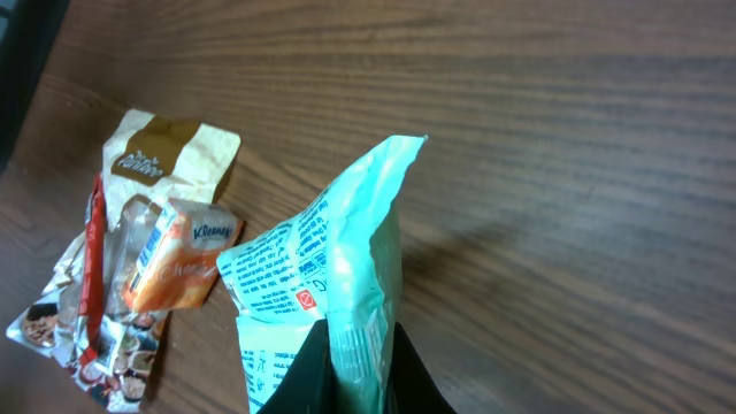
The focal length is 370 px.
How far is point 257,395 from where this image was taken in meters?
0.125

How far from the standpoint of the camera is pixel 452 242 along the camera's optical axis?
20.2 centimetres

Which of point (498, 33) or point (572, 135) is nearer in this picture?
point (572, 135)

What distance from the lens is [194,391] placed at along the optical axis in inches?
10.50

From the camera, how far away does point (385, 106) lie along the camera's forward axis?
0.234m

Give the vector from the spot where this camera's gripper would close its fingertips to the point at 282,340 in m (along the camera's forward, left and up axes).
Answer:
(0.019, 0.025, -0.007)

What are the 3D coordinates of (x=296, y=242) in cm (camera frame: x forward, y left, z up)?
(10.2, 1.9, -1.0)

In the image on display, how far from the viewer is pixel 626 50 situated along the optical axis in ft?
0.588

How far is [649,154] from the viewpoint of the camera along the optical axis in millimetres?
168

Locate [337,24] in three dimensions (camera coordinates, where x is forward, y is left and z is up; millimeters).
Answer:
(262, 19, 128)

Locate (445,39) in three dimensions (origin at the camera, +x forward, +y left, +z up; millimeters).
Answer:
(223, -49, 100)

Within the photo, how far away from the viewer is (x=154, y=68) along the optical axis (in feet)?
1.158

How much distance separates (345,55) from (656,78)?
0.576 ft

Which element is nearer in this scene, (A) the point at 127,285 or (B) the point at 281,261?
(B) the point at 281,261

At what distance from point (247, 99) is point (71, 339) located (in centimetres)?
23.8

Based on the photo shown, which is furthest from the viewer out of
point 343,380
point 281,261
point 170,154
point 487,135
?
point 170,154

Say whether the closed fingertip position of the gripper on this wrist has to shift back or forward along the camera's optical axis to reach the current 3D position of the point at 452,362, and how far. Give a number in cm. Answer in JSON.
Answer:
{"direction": "forward", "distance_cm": 9.7}

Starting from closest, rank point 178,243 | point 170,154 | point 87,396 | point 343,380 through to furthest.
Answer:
point 343,380, point 178,243, point 170,154, point 87,396

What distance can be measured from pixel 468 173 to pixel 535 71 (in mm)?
63

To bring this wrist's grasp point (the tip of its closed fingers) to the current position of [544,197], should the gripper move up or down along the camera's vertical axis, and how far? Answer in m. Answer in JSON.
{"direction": "up", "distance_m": 0.039}

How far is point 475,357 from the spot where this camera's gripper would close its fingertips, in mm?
116

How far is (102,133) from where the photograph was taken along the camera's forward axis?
1.229 ft

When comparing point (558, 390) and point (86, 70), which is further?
point (86, 70)

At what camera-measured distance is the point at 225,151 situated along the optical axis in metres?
0.284

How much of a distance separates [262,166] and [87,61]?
30.5 centimetres

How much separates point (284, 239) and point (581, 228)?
0.470 feet
